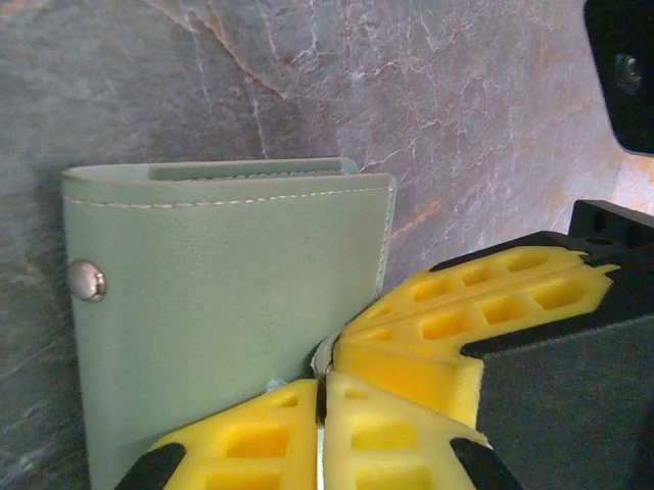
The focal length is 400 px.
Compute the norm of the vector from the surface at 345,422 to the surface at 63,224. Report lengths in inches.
2.3

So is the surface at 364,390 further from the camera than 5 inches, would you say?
No

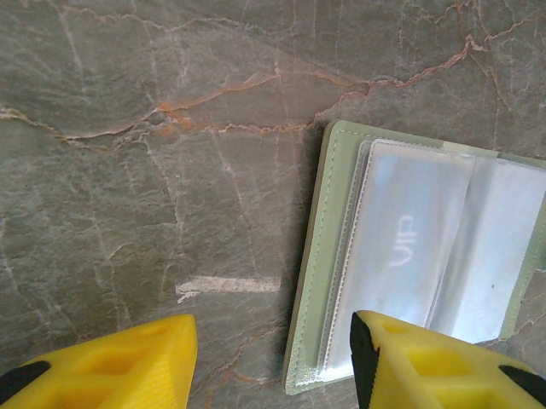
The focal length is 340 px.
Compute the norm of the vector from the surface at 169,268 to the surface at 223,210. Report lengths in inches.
1.0

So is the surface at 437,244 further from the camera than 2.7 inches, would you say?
Yes

